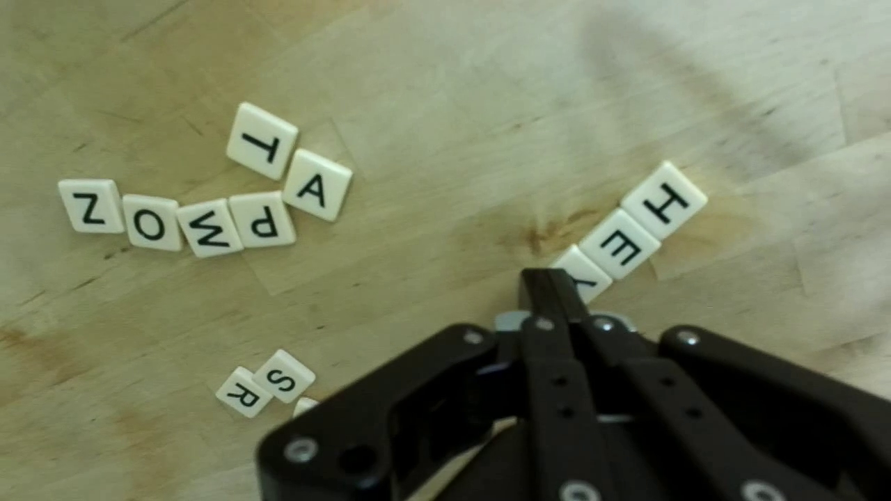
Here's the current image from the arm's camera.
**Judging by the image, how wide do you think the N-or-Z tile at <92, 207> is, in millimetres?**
20 mm

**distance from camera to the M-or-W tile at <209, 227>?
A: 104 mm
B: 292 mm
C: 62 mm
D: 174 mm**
D: 174 mm

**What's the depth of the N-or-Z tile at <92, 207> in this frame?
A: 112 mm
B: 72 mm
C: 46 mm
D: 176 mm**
D: 176 mm

